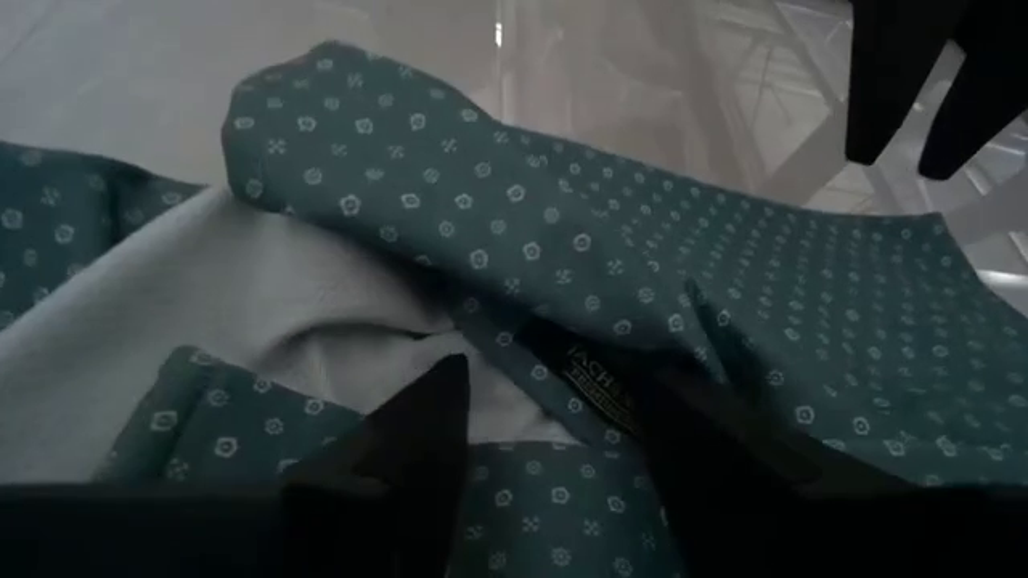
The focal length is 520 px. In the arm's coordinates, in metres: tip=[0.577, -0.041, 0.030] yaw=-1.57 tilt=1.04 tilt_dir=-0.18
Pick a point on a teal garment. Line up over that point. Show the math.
Teal garment: pixel (81, 199)
Where the gripper would land: (553, 402)
Error right in the image: about -0.106 m
Error up in the image: about 0.030 m
Image right, in the arm's axes = (cos(yaw), sin(yaw)) = (cos(-1.57), sin(-1.57)) = (0.001, -1.000)
Image up, in the arm's axes = (-sin(yaw), cos(yaw)) = (1.000, 0.001)
Move = error right * image right + error up * image up = -0.106 * (0.001, -1.000) + 0.030 * (1.000, 0.001) = (0.030, 0.106) m
Goal = tip + move = (0.577, -0.041) + (0.030, 0.106) = (0.607, 0.065) m
Distance to move = sqrt(0.030^2 + 0.106^2) = 0.110 m
Lined up before the move (within 0.02 m)? 0.110 >= 0.02, so no
